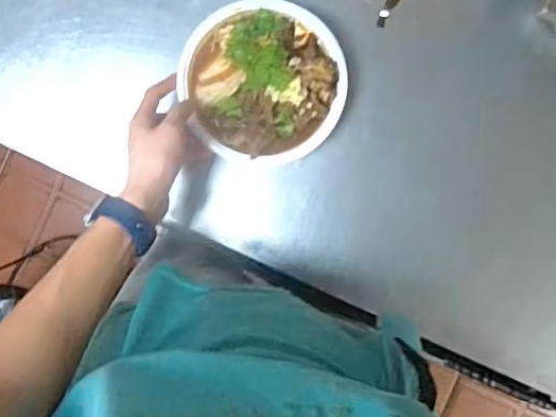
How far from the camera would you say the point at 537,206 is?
2.288 ft

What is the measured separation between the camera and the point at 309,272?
0.683 metres

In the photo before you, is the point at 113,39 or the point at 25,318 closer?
the point at 25,318

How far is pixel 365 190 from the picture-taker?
68.2cm

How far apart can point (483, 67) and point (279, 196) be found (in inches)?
10.54

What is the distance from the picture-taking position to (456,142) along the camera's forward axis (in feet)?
2.254

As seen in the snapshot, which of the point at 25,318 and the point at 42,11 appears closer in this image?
the point at 25,318

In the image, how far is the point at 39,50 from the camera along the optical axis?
66.8cm

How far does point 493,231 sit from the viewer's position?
69.3 cm

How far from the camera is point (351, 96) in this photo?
678 millimetres

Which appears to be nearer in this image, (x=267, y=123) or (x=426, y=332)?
(x=267, y=123)

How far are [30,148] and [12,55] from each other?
0.113m

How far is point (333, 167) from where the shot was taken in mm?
675

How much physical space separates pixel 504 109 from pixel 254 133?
0.925 feet

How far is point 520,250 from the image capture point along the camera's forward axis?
69.5 cm

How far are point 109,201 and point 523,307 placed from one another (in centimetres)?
45.0

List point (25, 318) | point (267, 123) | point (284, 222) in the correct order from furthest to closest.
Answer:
point (284, 222) → point (267, 123) → point (25, 318)

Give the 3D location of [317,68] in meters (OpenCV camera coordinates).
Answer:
(0.039, -0.144, 0.607)

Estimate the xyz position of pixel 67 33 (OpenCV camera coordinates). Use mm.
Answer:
(-249, -207, 665)

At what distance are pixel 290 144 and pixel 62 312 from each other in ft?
0.939

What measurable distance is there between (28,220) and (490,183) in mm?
1152

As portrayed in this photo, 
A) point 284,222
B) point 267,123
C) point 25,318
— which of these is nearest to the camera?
point 25,318

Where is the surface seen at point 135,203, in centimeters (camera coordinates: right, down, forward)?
(-12.6, -0.6, 52.1)
